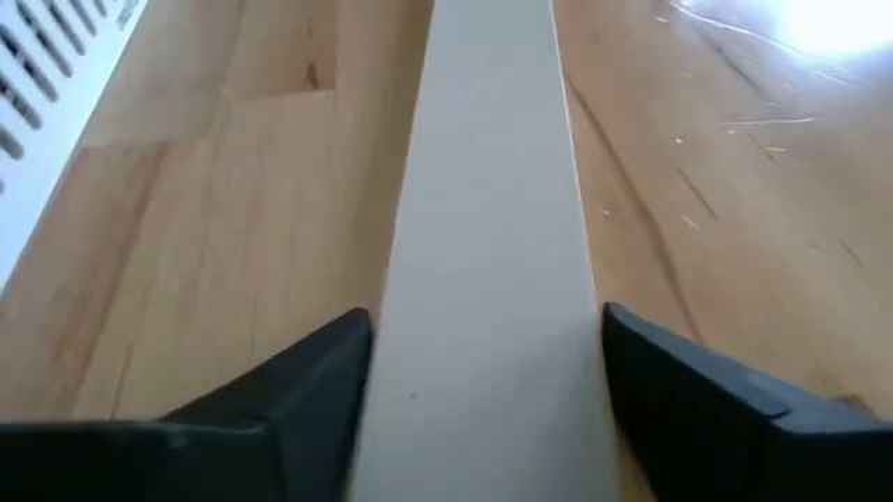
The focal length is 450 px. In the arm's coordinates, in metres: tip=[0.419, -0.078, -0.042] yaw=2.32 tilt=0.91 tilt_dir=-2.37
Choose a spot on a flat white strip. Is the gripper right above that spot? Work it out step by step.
Flat white strip: at (482, 209)
Spot straight below the gripper: (490, 329)
Gap right in the image ≈ -0.002 m
Gap up in the image ≈ 0.028 m
Image right, in the arm's axes = (cos(yaw), sin(yaw)) = (cos(2.32), sin(2.32)) = (-0.681, 0.732)
Image up, in the arm's axes = (-sin(yaw), cos(yaw)) = (-0.732, -0.681)
Move = gap right × image right + gap up × image up = -0.002 × (-0.681, 0.732) + 0.028 × (-0.732, -0.681) = (-0.019, -0.021) m
Target = tip + move = (0.419, -0.078) + (-0.019, -0.021) = (0.400, -0.099) m
Length of the move = √((-0.019)² + (-0.021)²) = 0.028 m
Lined up (within 0.02 m)? 0.028 ≥ 0.02, so no
